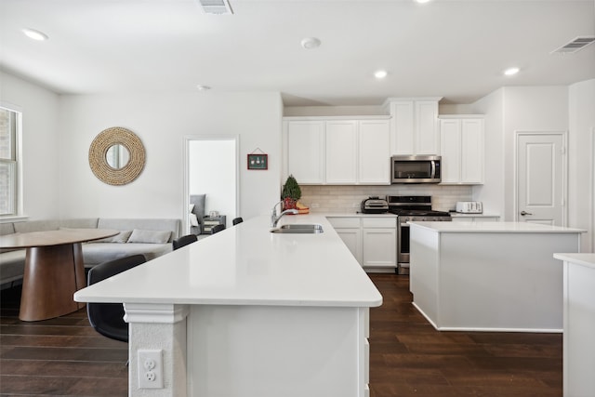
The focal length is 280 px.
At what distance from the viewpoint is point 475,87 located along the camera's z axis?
393 centimetres

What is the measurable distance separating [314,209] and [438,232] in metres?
2.50

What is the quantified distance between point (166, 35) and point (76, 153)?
110 inches

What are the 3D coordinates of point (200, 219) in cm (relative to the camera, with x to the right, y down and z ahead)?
(-204, 45, 598)

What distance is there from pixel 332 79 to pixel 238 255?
294 cm

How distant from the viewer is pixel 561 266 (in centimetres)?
229

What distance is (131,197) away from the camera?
425cm

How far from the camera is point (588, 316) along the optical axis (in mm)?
1271

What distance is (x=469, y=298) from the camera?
2375 millimetres

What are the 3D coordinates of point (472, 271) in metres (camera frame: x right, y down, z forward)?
(1.46, 0.61, 2.36)

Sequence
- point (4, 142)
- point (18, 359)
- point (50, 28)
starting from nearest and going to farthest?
point (18, 359) → point (50, 28) → point (4, 142)

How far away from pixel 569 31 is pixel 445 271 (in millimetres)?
2442

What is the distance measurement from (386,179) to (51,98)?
16.6ft

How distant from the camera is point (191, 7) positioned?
222cm

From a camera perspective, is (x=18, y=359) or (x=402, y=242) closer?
(x=18, y=359)

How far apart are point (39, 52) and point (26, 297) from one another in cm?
245

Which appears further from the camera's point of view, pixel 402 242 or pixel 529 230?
pixel 402 242

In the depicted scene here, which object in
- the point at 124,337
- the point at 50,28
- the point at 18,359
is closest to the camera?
the point at 124,337

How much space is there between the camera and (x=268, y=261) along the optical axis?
4.06 feet

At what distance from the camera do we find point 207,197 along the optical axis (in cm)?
617

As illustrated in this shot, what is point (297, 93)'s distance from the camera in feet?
13.5

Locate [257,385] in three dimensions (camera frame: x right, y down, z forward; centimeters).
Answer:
(-13, 59, 91)
